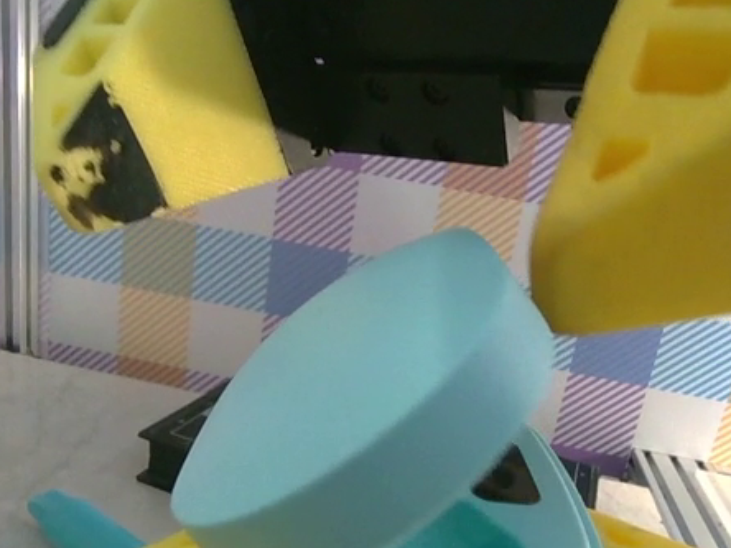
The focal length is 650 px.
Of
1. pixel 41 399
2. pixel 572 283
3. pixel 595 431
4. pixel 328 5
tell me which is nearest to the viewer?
pixel 572 283

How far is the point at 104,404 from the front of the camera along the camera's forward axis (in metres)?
0.646

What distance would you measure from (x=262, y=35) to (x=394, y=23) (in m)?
0.030

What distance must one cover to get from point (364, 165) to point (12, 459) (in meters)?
0.423

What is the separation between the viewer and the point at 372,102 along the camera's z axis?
0.528 feet

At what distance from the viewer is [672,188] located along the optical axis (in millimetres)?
62

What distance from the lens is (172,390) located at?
2.272ft

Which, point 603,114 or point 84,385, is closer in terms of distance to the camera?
point 603,114

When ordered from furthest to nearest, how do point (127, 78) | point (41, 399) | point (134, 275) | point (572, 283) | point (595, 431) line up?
1. point (134, 275)
2. point (595, 431)
3. point (41, 399)
4. point (127, 78)
5. point (572, 283)

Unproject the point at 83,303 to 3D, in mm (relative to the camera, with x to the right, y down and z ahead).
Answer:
(-335, 36, 790)

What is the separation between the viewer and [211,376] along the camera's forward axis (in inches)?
30.65

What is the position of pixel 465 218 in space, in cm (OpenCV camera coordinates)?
(10.7, -5.9, 68.8)

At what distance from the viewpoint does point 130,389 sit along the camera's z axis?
2.246ft

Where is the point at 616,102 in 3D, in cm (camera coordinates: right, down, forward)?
(2.7, -1.8, 6.8)

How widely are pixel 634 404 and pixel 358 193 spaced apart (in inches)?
15.10

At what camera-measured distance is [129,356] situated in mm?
794

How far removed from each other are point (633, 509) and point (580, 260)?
603 mm

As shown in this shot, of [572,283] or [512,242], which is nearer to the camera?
[572,283]

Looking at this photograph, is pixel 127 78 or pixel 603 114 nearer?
pixel 603 114

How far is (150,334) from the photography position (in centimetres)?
78.3

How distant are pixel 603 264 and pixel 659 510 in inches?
24.30

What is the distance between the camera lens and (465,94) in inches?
5.76

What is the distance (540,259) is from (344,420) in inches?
1.13
